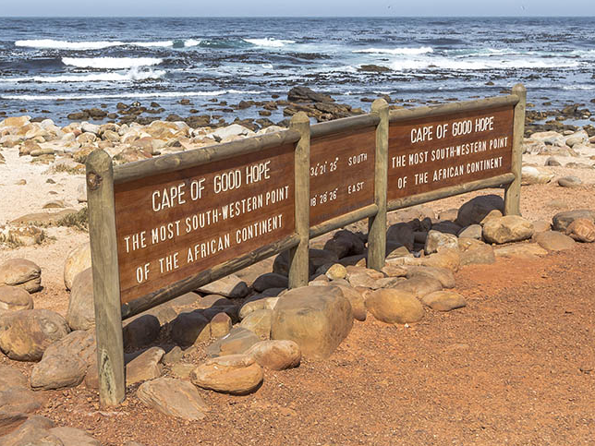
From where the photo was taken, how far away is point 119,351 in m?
4.90

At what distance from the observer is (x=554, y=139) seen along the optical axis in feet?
63.3

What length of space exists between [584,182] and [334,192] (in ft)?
22.8

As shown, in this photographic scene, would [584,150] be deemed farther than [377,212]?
Yes

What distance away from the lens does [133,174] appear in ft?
15.8

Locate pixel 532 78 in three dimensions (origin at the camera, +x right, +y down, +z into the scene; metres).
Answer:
(10.59, -6.59, 41.44)

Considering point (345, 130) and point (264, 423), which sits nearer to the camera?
point (264, 423)

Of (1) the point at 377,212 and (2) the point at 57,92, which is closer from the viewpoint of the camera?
(1) the point at 377,212

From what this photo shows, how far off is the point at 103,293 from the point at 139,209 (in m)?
0.51

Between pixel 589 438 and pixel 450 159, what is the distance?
159 inches

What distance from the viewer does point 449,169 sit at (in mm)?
8321

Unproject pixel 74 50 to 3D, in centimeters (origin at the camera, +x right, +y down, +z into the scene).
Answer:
(-1480, -1147, 5815)

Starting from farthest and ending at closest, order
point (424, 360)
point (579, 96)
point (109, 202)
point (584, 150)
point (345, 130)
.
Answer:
point (579, 96) > point (584, 150) > point (345, 130) > point (424, 360) > point (109, 202)

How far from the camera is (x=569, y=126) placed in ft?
80.0

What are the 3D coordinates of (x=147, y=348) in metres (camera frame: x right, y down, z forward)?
(-1.00, 0.83, 5.91)

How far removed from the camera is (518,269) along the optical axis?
751 cm

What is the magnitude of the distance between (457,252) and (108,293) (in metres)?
3.66

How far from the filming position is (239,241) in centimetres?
589

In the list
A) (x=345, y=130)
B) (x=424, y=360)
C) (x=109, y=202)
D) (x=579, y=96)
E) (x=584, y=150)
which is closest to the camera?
(x=109, y=202)

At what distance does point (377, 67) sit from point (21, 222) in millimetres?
38795

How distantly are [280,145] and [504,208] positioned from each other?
4.01 meters

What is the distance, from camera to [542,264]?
25.0ft

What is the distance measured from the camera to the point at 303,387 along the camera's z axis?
5216 millimetres
